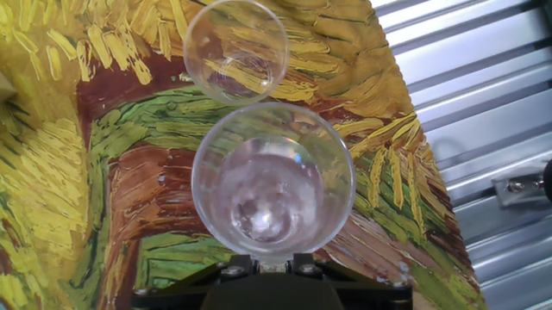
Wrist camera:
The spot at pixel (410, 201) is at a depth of 373 millimetres.
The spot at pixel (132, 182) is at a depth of 361 millimetres.
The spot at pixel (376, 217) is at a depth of 372 millimetres.
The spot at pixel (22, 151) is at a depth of 357 millimetres.
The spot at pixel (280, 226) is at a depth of 297 millimetres.
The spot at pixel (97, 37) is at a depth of 360 millimetres.
